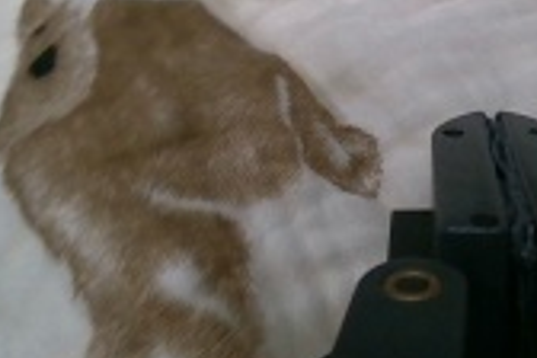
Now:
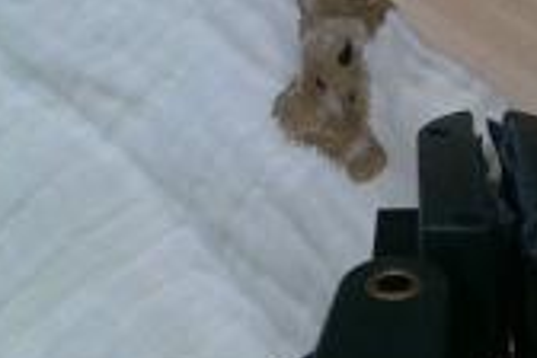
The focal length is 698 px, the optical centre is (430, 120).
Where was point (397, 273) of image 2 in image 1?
on the gripper
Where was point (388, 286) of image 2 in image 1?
on the gripper
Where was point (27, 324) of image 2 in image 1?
out of view
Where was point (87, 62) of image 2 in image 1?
out of view
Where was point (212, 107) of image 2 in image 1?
out of view
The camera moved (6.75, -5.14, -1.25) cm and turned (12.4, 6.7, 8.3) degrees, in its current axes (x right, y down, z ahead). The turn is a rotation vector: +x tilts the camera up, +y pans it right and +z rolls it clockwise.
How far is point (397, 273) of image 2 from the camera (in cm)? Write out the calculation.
Same point in image 1: it moves with the camera, so can't triangulate
Estimated depth ≈ 7.0 cm
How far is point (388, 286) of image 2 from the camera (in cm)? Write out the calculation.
Same point in image 1: it moves with the camera, so can't triangulate
Estimated depth ≈ 7.0 cm
